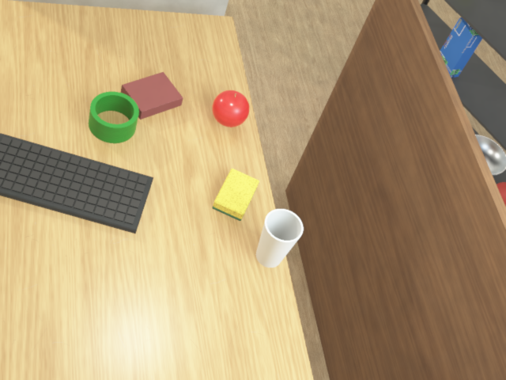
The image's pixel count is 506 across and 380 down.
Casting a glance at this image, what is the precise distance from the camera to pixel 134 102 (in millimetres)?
1545

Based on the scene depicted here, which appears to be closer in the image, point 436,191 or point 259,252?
point 259,252

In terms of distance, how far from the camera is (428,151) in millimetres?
1646

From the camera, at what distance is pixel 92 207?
1413 mm

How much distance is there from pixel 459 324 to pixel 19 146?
0.92 metres

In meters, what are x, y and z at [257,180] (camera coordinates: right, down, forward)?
(0.009, -0.018, 1.534)

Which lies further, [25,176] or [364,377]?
[364,377]

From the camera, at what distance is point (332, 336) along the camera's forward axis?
214.1cm

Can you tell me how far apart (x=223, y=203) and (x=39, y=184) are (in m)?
0.34

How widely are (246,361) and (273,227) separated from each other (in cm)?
25.4

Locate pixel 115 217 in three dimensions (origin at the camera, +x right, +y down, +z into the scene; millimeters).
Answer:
(-253, 50, 1412)

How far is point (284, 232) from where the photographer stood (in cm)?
143.9

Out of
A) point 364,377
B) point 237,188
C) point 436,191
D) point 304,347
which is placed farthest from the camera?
point 364,377

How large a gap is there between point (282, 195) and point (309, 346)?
529mm

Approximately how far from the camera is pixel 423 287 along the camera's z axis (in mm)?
1666

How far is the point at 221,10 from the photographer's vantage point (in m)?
1.95

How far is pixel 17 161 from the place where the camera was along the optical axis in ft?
4.70
